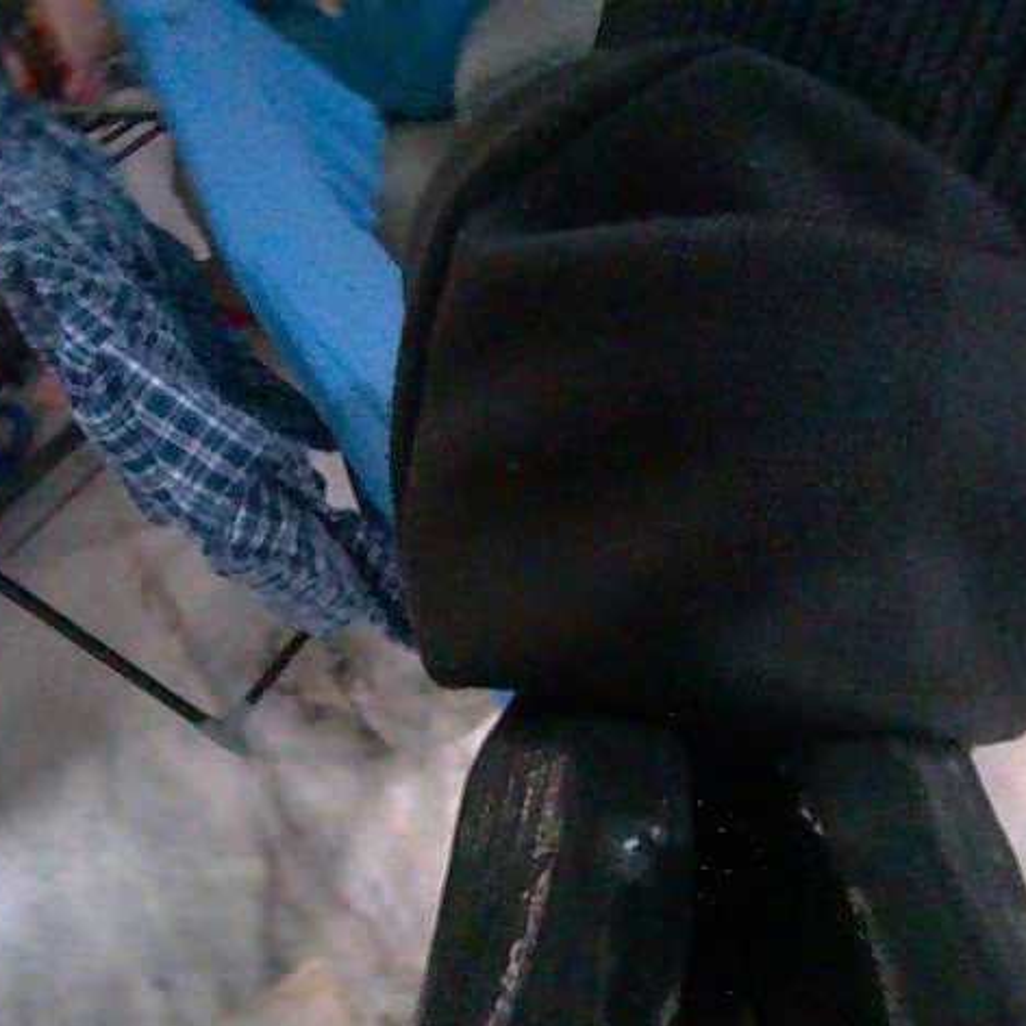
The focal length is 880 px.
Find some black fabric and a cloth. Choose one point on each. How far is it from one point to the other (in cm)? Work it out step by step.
Black fabric: pixel (770, 451), depth ≈ 6.1 cm
Cloth: pixel (98, 288), depth ≈ 38.7 cm
Difference in the image plane ≈ 26.4 cm
Depth difference = 38.7 - 6.1 = 32.6 cm
Distance = √(difference in the image plane² + depth difference²) = √(26.4² + 32.6²) = 41.9 cm
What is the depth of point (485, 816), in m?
0.06
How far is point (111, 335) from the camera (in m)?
0.39
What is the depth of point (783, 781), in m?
0.06
